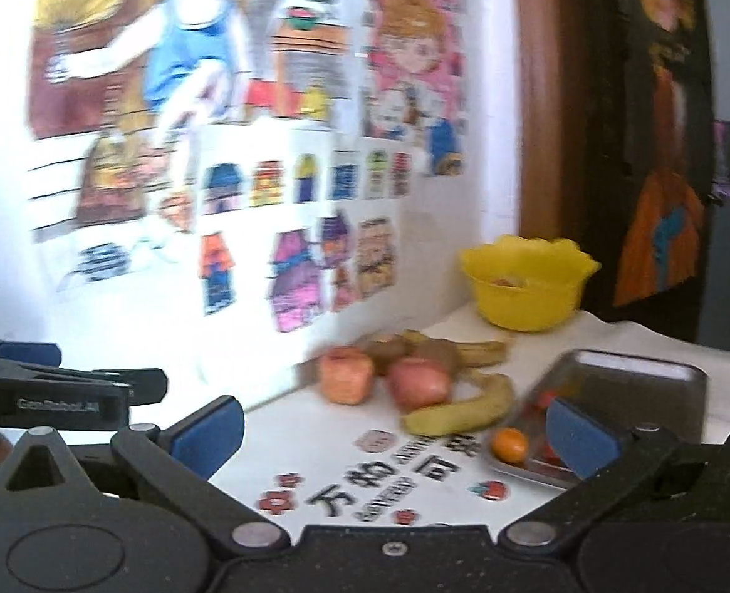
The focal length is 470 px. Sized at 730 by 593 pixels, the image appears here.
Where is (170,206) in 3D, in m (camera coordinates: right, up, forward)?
(-0.172, 0.078, 0.384)

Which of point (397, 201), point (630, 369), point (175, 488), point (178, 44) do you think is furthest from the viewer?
point (397, 201)

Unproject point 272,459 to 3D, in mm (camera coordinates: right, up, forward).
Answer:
(-86, -150, 406)

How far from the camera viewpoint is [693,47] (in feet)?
3.41

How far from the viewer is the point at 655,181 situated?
1002 mm

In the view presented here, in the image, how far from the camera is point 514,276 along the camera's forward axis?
780mm

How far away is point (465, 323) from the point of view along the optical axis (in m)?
0.72

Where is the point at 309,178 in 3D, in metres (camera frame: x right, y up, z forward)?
(-0.061, 0.128, 0.494)

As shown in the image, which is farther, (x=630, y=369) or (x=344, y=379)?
(x=630, y=369)

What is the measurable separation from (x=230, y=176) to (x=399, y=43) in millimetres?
322

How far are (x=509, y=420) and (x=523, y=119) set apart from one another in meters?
0.53

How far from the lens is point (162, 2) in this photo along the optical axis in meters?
0.32

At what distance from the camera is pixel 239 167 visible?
1.395 ft

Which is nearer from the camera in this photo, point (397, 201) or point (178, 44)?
point (178, 44)

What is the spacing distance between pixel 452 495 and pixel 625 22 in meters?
1.07

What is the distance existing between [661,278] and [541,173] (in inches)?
27.21

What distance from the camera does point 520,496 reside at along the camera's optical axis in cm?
34.4

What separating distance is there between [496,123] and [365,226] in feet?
1.21

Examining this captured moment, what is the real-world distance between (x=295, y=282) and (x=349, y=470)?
21.4 centimetres

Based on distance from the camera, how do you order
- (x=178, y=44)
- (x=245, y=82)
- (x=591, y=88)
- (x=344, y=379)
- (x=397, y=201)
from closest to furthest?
(x=178, y=44) → (x=245, y=82) → (x=344, y=379) → (x=397, y=201) → (x=591, y=88)

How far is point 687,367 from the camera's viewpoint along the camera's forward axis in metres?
0.48

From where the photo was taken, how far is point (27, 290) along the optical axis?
29.6 centimetres

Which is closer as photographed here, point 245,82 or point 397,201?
point 245,82
